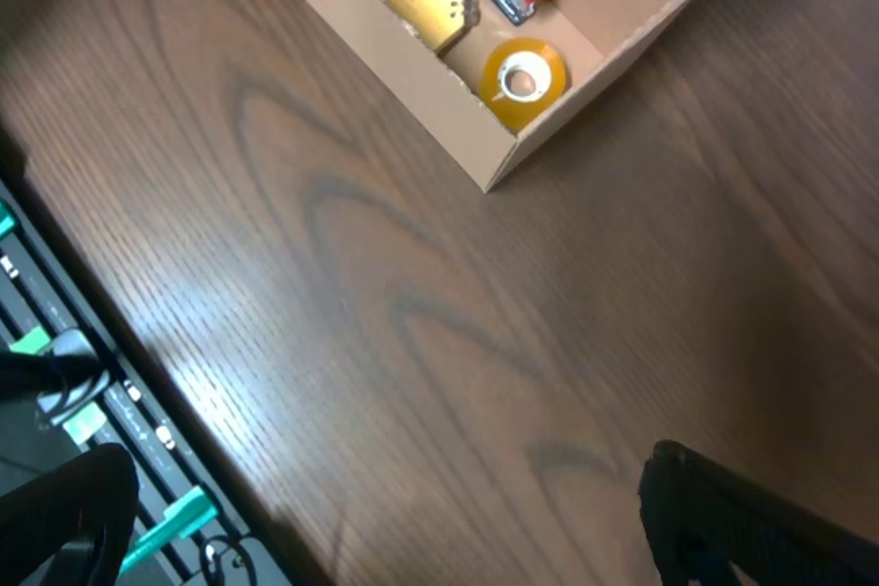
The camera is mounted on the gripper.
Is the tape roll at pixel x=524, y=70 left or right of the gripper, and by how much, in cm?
9.5 centimetres to the right.
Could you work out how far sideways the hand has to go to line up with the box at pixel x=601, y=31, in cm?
It comes to 15.2 centimetres to the right.
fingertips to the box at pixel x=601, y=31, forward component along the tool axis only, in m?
That'd be 0.340 metres.
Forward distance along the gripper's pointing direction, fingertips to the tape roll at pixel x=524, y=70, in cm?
Roughly 31.6 centimetres ahead of the tips.
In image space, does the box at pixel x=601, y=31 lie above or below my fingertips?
The box at pixel x=601, y=31 appears above the fingertips in the shot.
